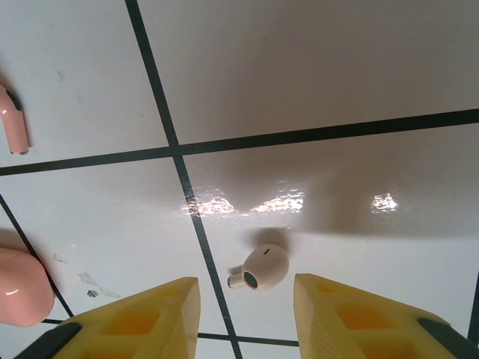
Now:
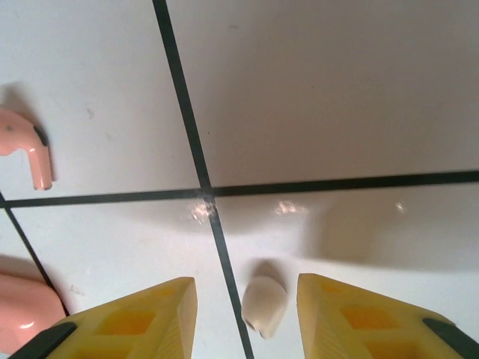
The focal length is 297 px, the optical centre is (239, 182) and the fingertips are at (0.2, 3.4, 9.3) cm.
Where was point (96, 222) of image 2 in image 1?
[72, 187]
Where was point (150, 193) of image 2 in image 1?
[121, 154]
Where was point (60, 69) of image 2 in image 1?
[27, 31]
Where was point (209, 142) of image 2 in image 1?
[174, 99]
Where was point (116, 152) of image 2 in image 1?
[87, 114]
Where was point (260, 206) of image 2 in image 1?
[229, 164]
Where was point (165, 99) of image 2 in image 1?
[130, 56]
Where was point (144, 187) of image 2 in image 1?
[116, 148]
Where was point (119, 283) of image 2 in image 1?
[98, 248]
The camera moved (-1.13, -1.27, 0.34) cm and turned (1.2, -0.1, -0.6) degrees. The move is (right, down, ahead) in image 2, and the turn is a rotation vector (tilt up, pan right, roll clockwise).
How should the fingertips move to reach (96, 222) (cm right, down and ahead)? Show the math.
In image 1: (72, 187)
Lens distortion: small
Without the rotation = (72, 187) rotated by (-1.2, 0.1, 0.6) degrees = (73, 191)
Disparity in y = 191 - 222 = -31 px
Pixels from centre = 191 - 182 = 9 px
Depth = (focal length * move down - pixels from centre * move ahead) / disparity = (297 * (-1.27) - 9 * 0.34) / (-31) = (-377.19 - 3.06) / (-31) = -380.25 / (-31) = 12.3 cm
Right of the camera = (x - centre x) * depth / focal length = (96 - 239) * 12.3 / 297 = -5.9 cm
Down from the camera = (y - centre y) * depth / focal length = (222 - 182) * 12.3 / 297 = 1.7 cm
From the fingertips = (right, down, depth) - fingertips = (-5.9, 1.7, 12.3) - (0.2, 3.4, 9.3) = (-6.1, -1.7, 3.0) cm
Between the fingers? no
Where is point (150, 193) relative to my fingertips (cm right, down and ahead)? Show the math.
In image 1: (121, 154)
Lens distortion: small
Without the rotation = (121, 154) rotated by (-1.2, 0.1, 0.6) degrees = (122, 159)
Disparity in y = 159 - 193 = -34 px
Pixels from centre = 159 - 182 = -23 px
Depth = (focal length * move down - pixels from centre * move ahead) / disparity = (297 * (-1.27) - (-23) * 0.34) / (-34) = (-377.19 - (-7.82)) / (-34) = -369.37 / (-34) = 10.9 cm
Right of the camera = (x - centre x) * depth / focal length = (150 - 239) * 10.9 / 297 = -3.3 cm
Down from the camera = (y - centre y) * depth / focal length = (193 - 182) * 10.9 / 297 = 0.4 cm
From the fingertips = (right, down, depth) - fingertips = (-3.3, 0.4, 10.9) - (0.2, 3.4, 9.3) = (-3.5, -3.0, 1.6) cm
Between the fingers? no
